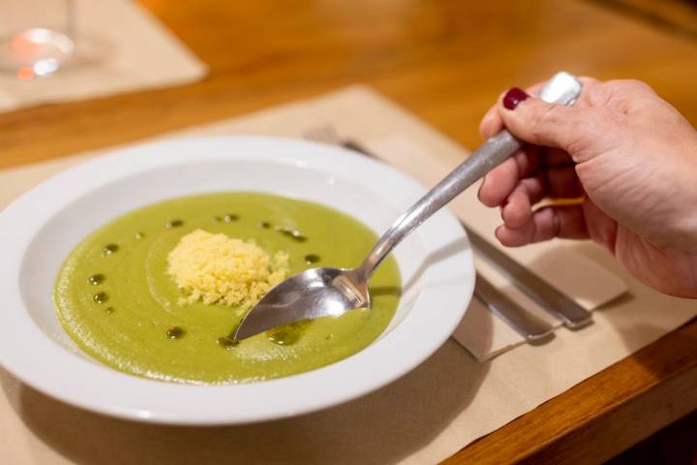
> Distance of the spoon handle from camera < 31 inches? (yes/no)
Yes.
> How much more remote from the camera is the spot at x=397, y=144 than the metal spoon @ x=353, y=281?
5.6 inches.
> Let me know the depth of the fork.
About 20.2 inches.
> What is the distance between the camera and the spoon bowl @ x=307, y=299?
Close to 18.8 inches.
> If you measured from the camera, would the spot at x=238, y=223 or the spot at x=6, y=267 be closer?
The spot at x=6, y=267, it seems.
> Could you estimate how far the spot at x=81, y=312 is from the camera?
The camera is 18.3 inches from the spot at x=81, y=312.
